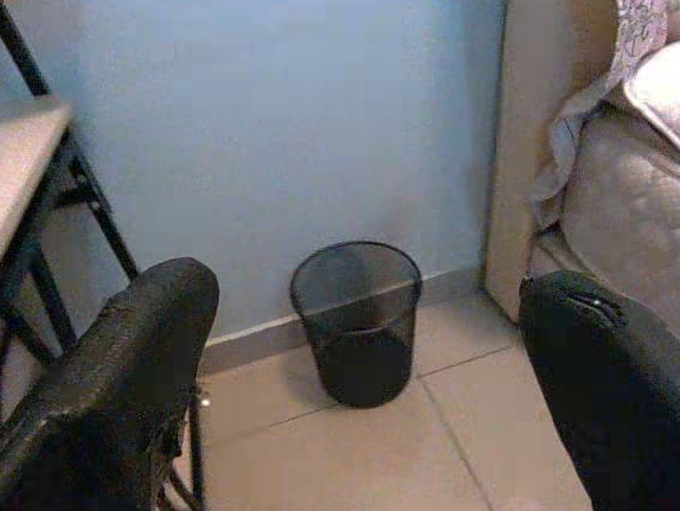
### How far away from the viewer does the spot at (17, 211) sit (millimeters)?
454

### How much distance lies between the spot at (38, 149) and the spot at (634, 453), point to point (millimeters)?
627

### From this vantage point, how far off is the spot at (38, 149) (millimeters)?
540

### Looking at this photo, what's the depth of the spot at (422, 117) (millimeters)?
907

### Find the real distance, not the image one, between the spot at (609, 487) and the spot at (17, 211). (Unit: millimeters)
523

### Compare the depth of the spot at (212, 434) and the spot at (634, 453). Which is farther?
spot at (212, 434)

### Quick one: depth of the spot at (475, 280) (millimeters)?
1144

